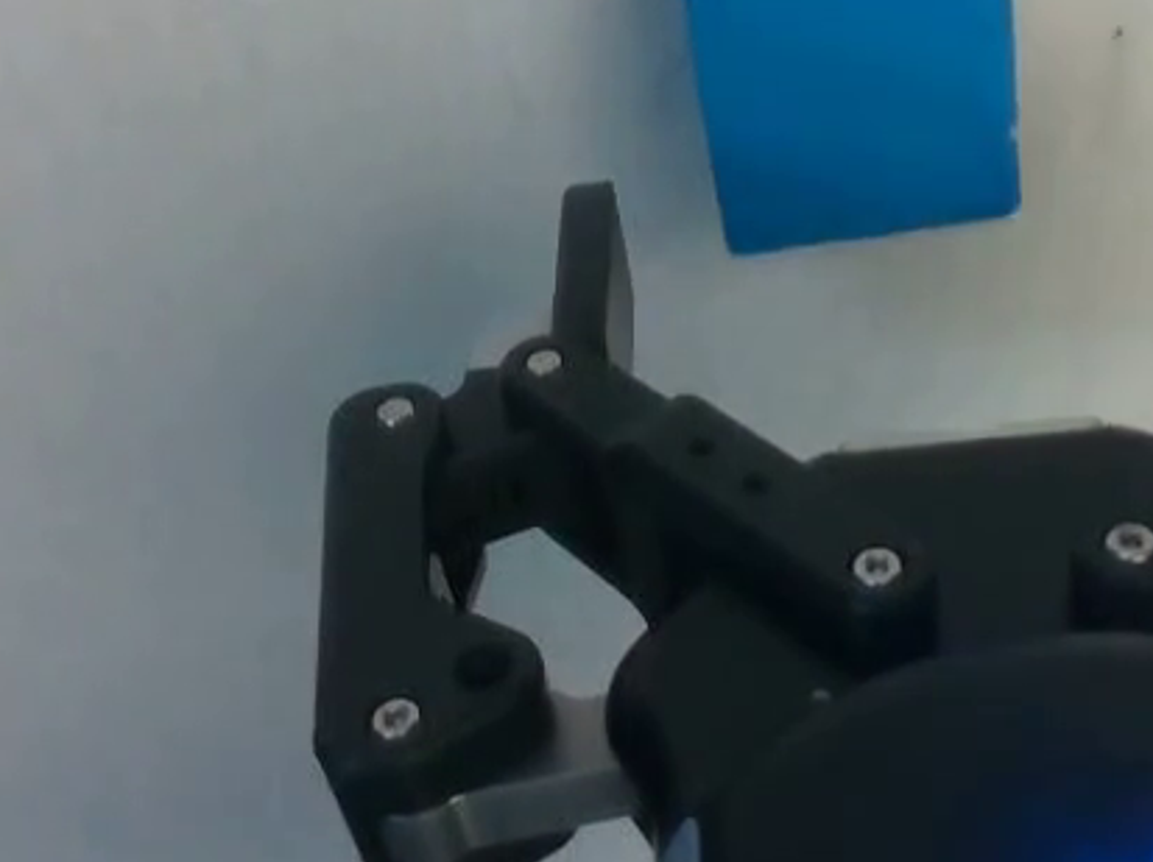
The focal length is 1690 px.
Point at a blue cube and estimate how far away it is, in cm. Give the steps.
Pixel: (844, 32)
Opposite edges: (694, 59), (1012, 11)
Apparent span = sqrt((1012 - 694)^2 + (59 - 11)^2) = 322 px
Actual span ≈ 4.8 cm
Distance from the camera = focal length * actual span / apparent span = 1690 * 4.8 / 322 = 25.2 cm
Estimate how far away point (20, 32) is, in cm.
30.6
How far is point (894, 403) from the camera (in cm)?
35.7
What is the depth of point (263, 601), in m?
0.388
